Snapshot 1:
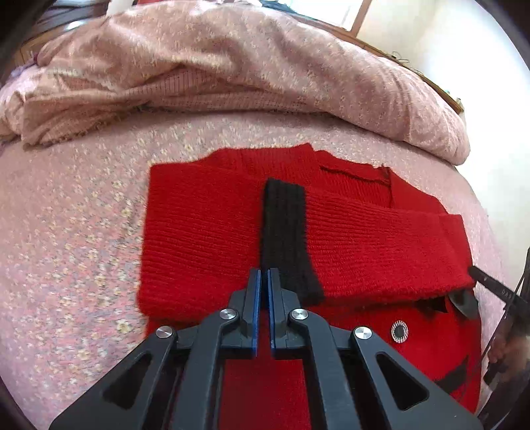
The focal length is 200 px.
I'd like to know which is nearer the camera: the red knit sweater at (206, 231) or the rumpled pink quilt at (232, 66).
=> the red knit sweater
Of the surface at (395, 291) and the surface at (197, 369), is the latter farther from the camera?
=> no
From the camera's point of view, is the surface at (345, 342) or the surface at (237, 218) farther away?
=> the surface at (237, 218)
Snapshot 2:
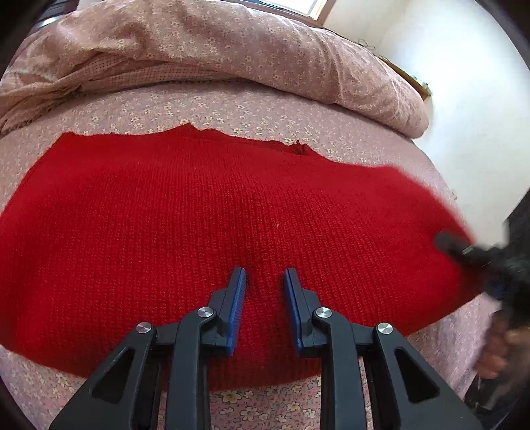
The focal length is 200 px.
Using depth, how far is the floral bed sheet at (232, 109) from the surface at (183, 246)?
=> 23.9 cm
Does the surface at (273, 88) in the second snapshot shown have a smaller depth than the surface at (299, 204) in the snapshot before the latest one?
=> no
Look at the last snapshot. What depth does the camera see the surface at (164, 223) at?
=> 11.7 cm
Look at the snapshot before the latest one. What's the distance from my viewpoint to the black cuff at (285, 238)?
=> 15.5 cm
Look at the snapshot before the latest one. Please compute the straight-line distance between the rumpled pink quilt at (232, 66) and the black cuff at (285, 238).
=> 23.2 cm
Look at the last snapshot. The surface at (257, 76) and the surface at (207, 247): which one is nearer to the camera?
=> the surface at (207, 247)
